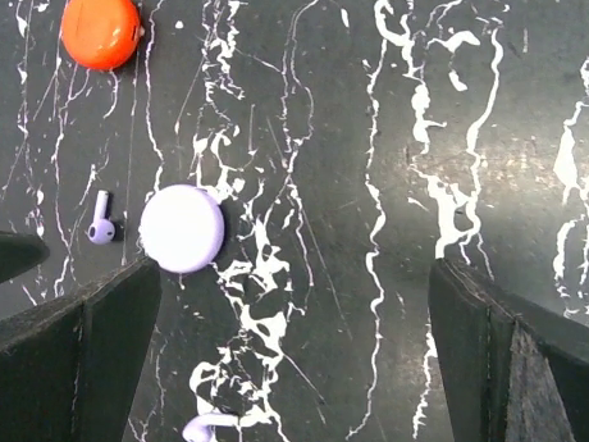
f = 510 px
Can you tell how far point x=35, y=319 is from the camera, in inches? About 3.8 inches
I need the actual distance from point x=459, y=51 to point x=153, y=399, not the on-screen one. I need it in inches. About 10.3 inches
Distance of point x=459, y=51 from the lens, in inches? About 9.6 inches
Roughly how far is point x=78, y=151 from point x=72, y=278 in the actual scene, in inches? About 3.2 inches
